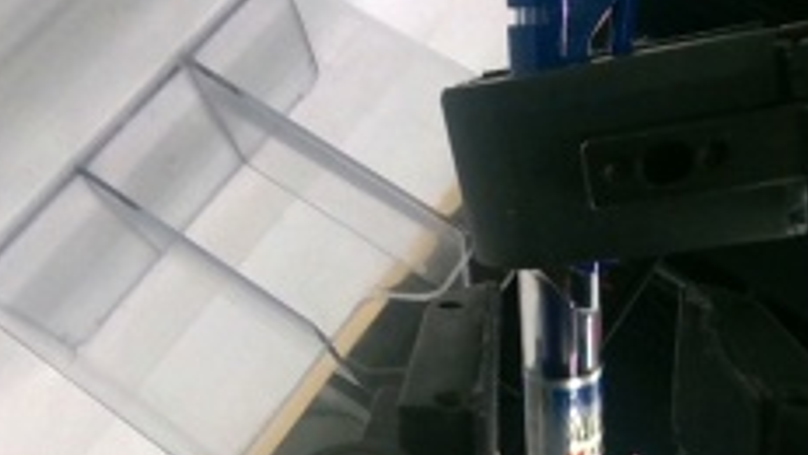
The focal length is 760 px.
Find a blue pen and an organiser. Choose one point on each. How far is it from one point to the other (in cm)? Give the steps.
Blue pen: pixel (561, 313), depth ≈ 11.0 cm
Organiser: pixel (215, 278), depth ≈ 18.8 cm
Offset across the image ≈ 8.2 cm
Depth offset = 18.8 - 11.0 = 7.8 cm
Straight-line distance = √(offset across the image² + depth offset²) = √(8.2² + 7.8²) = 11.3 cm
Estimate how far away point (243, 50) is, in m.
0.21
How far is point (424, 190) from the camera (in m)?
0.20
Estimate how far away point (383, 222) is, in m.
0.19
